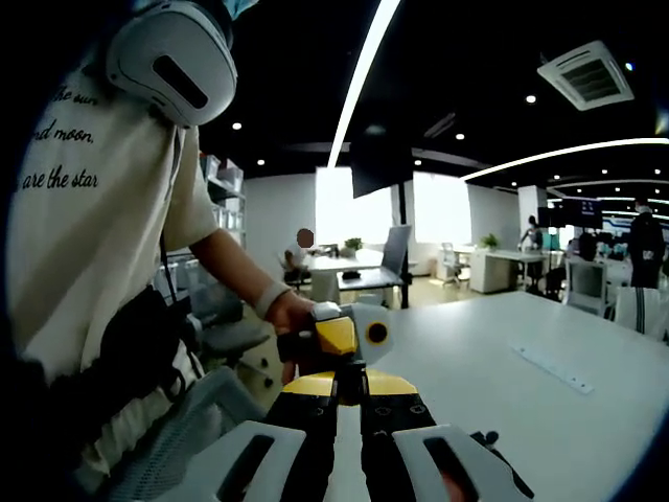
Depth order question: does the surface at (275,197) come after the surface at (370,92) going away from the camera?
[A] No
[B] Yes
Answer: B
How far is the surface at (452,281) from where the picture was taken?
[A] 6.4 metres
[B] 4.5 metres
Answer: B
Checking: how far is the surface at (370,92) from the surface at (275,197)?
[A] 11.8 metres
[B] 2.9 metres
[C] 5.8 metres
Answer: B
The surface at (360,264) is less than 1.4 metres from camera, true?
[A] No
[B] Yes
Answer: A
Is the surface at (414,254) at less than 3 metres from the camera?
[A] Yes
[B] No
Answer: B
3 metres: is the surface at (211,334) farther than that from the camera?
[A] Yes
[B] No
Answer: B
